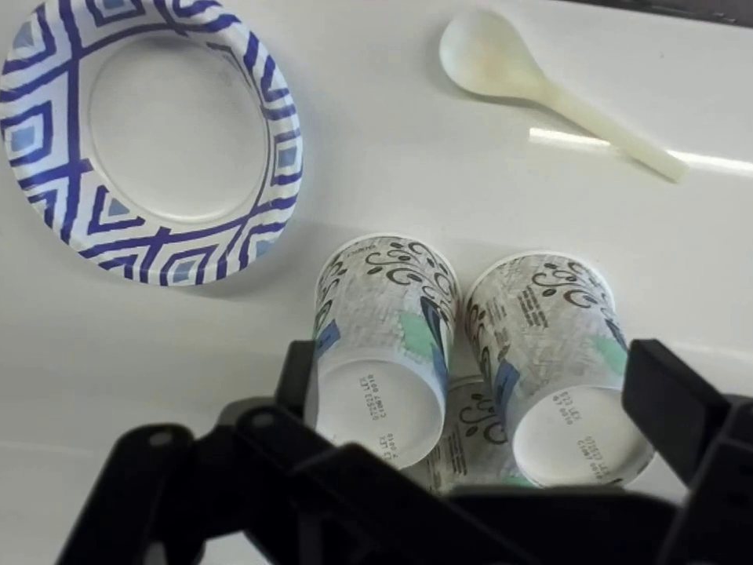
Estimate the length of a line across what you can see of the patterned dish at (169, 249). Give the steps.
Physical size ≈ 15.0 cm
Edges: (4, 142), (301, 142)
Size in pixels = 301 − 4 = 297 px
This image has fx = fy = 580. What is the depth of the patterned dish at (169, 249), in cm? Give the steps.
Distance from the camera = focal length × physical size ÷ size in pixels = 580 × 15.0 ÷ 297 = 29.3 cm
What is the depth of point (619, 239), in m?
0.315
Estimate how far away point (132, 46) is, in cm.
29.1
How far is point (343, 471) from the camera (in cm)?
9.2
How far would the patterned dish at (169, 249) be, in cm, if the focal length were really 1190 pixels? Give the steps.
Distance from the camera = focal length × physical size ÷ size in pixels = 1190 × 15.0 ÷ 297 = 60.1 cm
